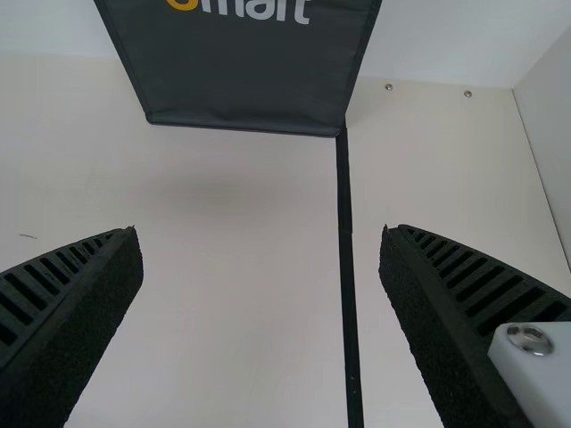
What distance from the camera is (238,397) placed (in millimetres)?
383

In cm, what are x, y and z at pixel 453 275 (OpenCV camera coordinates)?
(4.1, 1.5, 8.5)

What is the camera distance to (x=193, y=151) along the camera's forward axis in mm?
514

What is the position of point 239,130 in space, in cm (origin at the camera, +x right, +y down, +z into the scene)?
(-7.1, -12.6, 53.4)

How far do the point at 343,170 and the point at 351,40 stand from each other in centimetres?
18.2

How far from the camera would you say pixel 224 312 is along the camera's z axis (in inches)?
16.55

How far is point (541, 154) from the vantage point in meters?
0.541

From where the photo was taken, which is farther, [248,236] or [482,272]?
[248,236]

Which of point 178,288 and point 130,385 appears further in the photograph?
point 178,288

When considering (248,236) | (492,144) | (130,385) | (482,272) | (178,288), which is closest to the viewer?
(482,272)

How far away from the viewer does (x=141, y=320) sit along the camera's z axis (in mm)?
409

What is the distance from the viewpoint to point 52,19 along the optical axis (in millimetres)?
524

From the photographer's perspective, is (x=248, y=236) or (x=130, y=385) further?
(x=248, y=236)

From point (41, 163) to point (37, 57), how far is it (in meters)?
0.214

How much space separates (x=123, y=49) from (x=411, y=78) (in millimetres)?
455

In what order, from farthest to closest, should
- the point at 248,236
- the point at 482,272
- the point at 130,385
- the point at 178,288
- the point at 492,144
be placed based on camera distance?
the point at 492,144, the point at 248,236, the point at 178,288, the point at 130,385, the point at 482,272

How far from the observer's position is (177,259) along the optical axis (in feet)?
1.456

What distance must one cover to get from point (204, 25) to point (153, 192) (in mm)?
224

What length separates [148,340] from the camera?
40.1cm

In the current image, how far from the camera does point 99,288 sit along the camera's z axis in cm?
8.7

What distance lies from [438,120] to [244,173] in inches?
13.01

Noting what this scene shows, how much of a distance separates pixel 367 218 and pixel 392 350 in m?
0.172

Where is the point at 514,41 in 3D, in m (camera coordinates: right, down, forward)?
(0.352, -0.266, 0.535)
